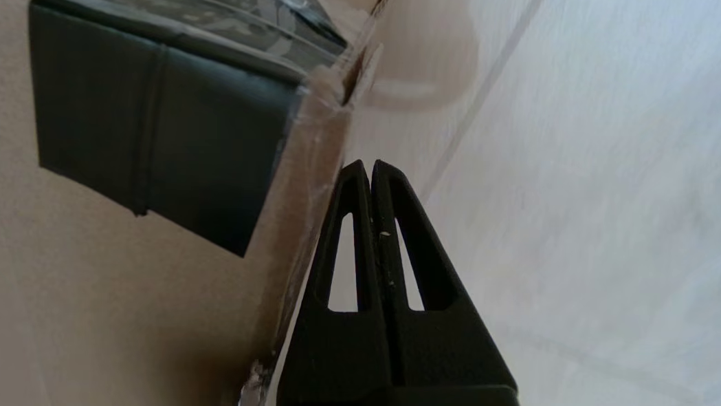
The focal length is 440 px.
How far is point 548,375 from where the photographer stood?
0.275 metres

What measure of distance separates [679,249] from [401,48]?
14.9 centimetres

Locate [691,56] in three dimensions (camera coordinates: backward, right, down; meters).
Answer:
(-0.153, 0.109, -0.049)

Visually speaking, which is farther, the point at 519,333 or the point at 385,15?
the point at 519,333

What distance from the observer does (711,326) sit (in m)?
0.225

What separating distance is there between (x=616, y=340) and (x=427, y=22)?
0.644 ft

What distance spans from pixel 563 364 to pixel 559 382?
18 millimetres

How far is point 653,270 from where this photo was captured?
0.211 m

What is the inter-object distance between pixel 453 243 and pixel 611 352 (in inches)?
4.41

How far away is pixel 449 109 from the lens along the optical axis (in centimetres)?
18.1

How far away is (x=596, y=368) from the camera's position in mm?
262

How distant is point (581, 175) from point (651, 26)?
6.0cm

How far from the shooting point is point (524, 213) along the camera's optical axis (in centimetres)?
20.6

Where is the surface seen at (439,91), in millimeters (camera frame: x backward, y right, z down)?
(-177, 31, -44)

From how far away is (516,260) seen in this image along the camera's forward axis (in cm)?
22.4

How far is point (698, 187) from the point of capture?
0.595 ft

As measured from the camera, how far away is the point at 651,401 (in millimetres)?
270

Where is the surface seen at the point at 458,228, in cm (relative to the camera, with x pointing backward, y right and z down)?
(-21.9, 4.7, 1.2)

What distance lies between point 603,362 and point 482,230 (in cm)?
11.6

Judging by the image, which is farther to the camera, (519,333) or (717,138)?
(519,333)

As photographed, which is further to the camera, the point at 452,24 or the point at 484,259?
the point at 484,259
